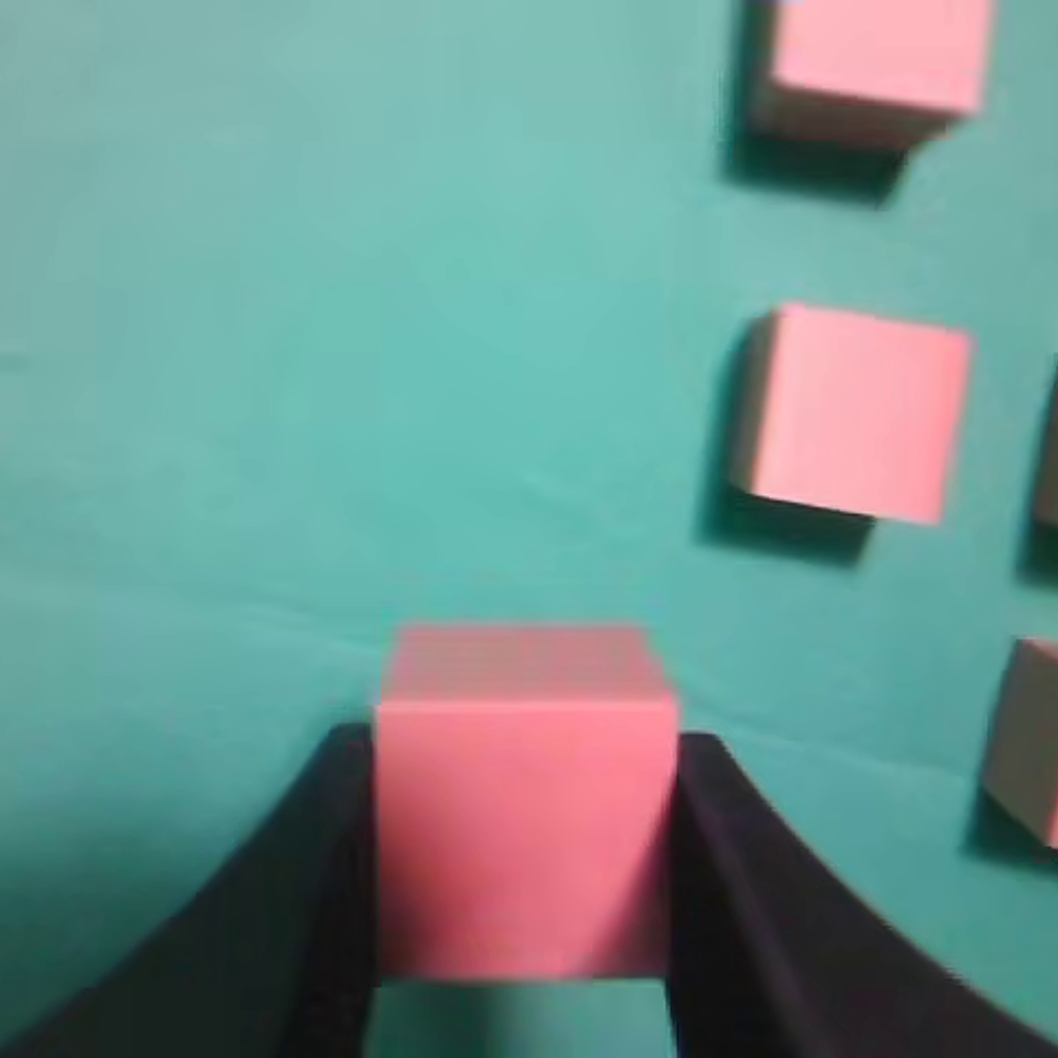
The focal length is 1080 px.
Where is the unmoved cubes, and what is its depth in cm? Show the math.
Location: (851, 415)
Endpoints: (740, 395), (957, 432)
Apparent span = √((957 − 740)² + (432 − 395)²) = 220 px
True span ≈ 3.6 cm
Depth = focal length × true span / apparent span = 1080 × 3.6 / 220 = 17.7 cm
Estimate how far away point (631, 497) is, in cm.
20.5
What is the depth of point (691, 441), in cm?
20.3
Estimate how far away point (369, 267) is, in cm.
20.1
